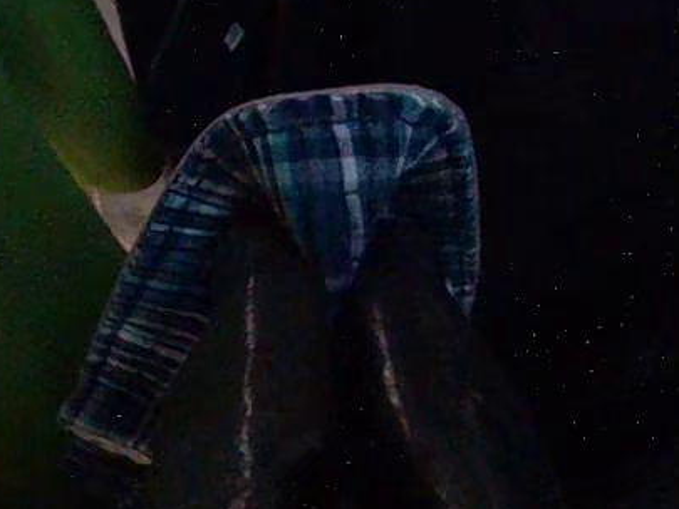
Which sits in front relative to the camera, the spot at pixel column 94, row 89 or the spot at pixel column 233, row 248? spot at pixel column 233, row 248
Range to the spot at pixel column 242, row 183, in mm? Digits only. 85
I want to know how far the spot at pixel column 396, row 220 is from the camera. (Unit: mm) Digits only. 89
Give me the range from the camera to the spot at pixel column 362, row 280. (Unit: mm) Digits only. 78
